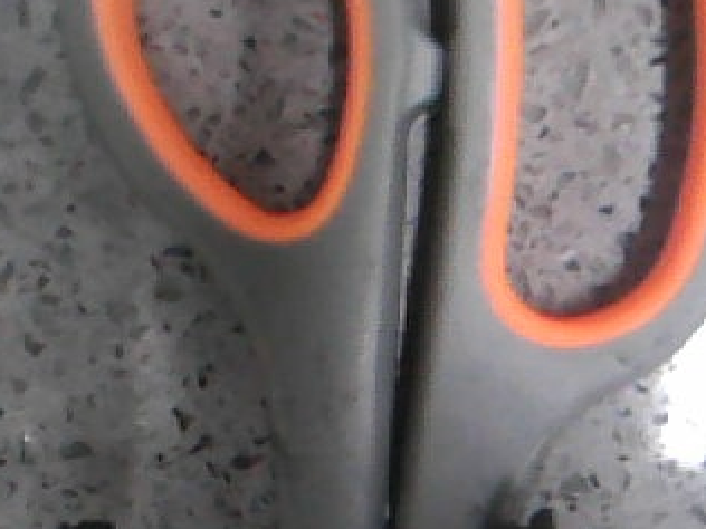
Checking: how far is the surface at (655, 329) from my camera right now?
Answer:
Approx. 4.8 in.
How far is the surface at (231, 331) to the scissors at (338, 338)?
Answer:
Approx. 0.6 in.
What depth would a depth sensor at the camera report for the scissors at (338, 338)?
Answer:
Approx. 5.0 in.
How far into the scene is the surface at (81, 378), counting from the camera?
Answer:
Approx. 5.3 in.
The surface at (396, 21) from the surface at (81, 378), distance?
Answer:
Approx. 2.3 in.
